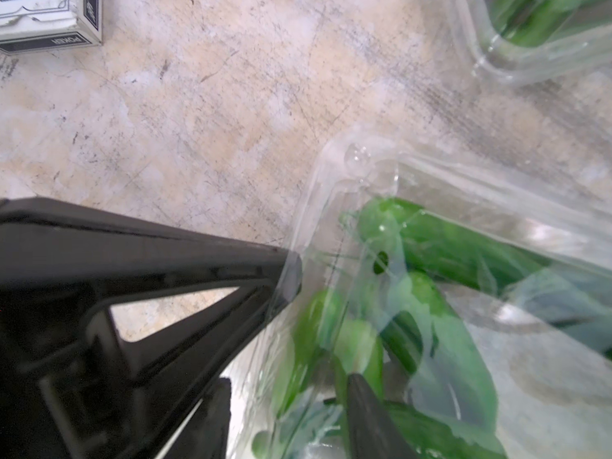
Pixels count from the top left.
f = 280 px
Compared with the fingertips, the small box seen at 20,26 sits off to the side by 151mm to the left.
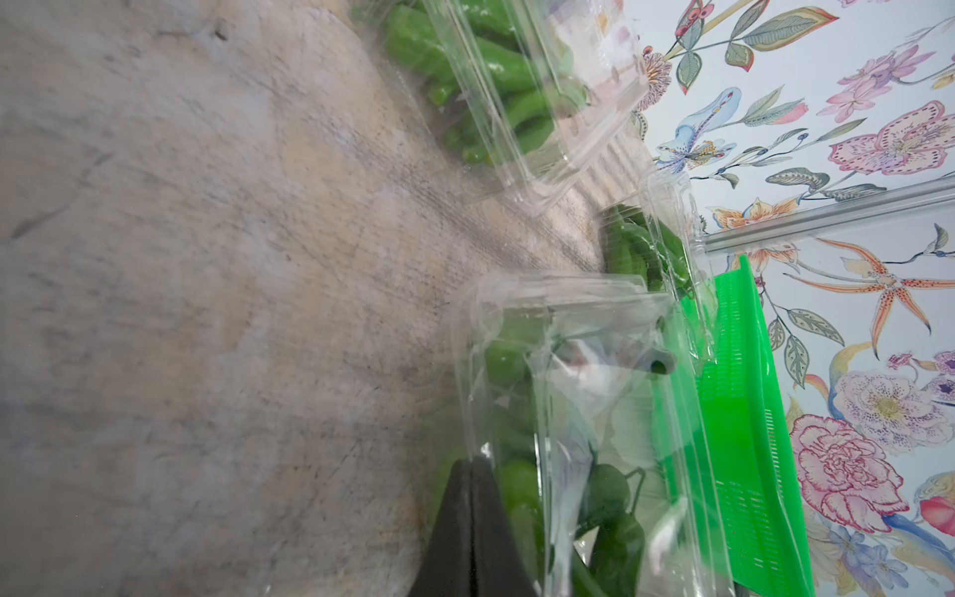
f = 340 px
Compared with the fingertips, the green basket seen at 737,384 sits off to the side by 239mm to the right.
